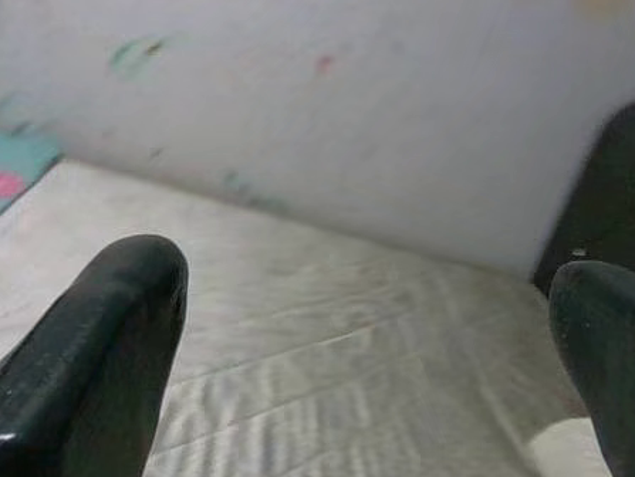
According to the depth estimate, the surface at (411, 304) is 118.2 cm from the camera.
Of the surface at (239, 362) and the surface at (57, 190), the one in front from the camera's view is the surface at (239, 362).
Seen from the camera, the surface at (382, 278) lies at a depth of 125.9 cm.
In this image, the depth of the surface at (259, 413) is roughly 76.0 cm.
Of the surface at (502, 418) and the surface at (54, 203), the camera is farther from the surface at (54, 203).
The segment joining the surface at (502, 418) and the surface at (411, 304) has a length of 32.4 cm.
